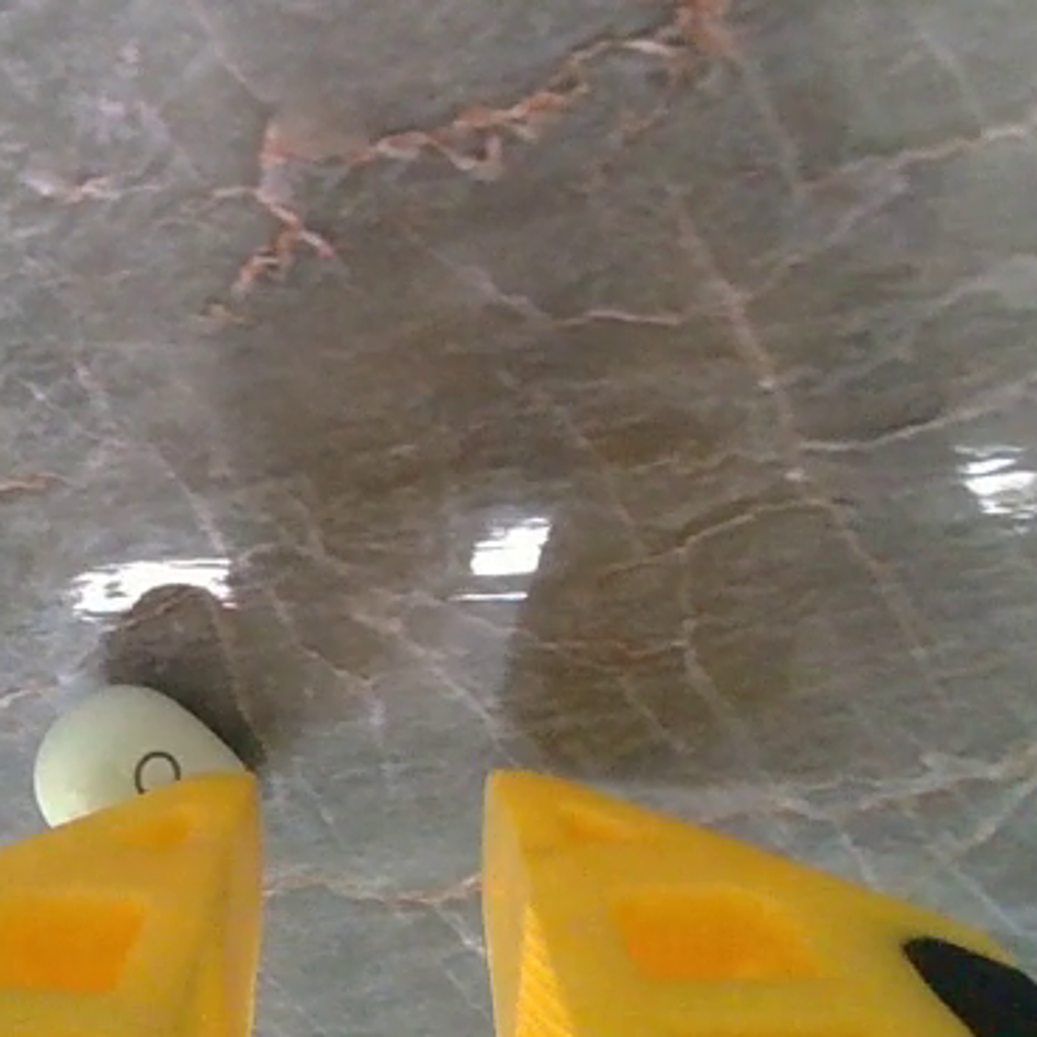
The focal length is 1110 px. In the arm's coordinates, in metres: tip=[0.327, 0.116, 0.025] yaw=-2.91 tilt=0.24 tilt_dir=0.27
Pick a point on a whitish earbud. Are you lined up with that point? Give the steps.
Whitish earbud: at (128, 750)
Going straight down, the gripper lands at: (395, 750)
Error right in the image ≈ -0.022 m
Error up in the image ≈ 0.003 m
Image right, in the arm's axes = (cos(yaw), sin(yaw)) = (cos(-2.91), sin(-2.91)) = (-0.973, -0.230)
Image up, in the arm's axes = (-sin(yaw), cos(yaw)) = (0.230, -0.973)
Move = error right * image right + error up * image up = -0.022 * (-0.973, -0.230) + 0.003 * (0.230, -0.973) = (0.022, 0.002) m
New position = tip + move = (0.327, 0.116) + (0.022, 0.002) = (0.349, 0.118) m
Length of the move = sqrt(0.022^2 + 0.002^2) = 0.022 m
Lined up (within 0.02 m)? 0.022 >= 0.02, so no
